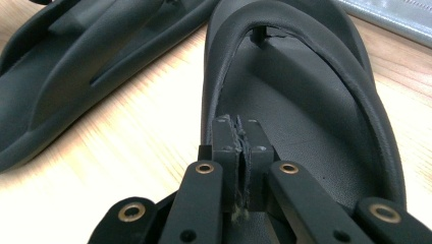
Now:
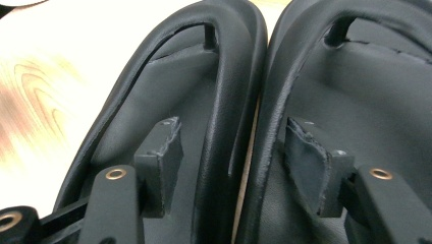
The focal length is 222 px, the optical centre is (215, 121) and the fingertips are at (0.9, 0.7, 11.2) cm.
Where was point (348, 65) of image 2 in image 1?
[272, 58]
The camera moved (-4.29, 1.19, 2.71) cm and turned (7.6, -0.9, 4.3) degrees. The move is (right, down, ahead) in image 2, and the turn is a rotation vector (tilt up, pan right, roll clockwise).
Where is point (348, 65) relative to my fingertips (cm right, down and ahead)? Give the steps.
Match in image 1: (272, 58)
Lens distortion: small
With the camera's turn undone = (272, 58) rotated by (-7.6, 0.9, -4.3) degrees = (270, 85)
Disparity in x = 270 - 348 = -78 px
Pixels from centre = 270 - 215 = 55 px
Depth = (focal length * move right - pixels from centre * move ahead) / disparity = (222 * (-4.29) - 55 * 2.71) / (-78) = (-952.38 - 149.05) / (-78) = -1101.43 / (-78) = 14.1 cm
Right of the camera ~ 8.6 cm
Down from the camera ~ -3.6 cm
From the fingertips = (right, down, depth) - fingertips = (8.6, -3.6, 14.1) - (0.9, 0.7, 11.2) = (7.7, -4.3, 2.9) cm
Between the fingers? no
